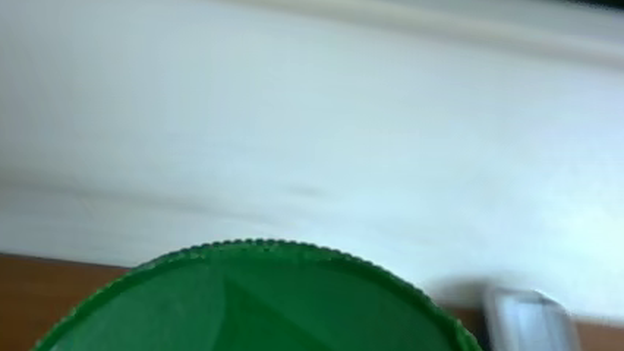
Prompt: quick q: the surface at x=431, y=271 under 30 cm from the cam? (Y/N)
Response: N.

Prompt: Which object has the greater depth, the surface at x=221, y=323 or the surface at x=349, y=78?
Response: It's the surface at x=349, y=78.

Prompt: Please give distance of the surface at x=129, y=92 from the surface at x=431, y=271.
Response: ~42 cm

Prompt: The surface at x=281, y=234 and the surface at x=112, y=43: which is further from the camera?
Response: The surface at x=281, y=234, it's more distant.

